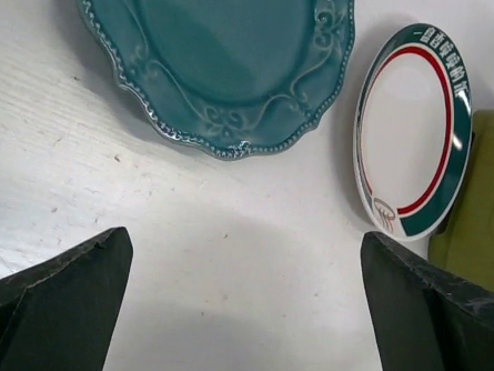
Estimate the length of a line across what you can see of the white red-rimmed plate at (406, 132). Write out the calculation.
Real size: about 19.6 cm
Opposite edges: (412, 24), (412, 240)
Size in the image = 240 - 24 = 216 px
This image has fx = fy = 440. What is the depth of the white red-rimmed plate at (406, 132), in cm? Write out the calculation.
Depth = focal length * real size / size in the image = 440 * 19.6 / 216 = 39.9 cm
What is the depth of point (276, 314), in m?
0.34
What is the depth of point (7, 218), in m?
0.21
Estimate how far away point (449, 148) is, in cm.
46.4
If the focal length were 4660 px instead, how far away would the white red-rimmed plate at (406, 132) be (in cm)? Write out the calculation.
Depth = focal length * real size / size in the image = 4660 * 19.6 / 216 = 422.9 cm
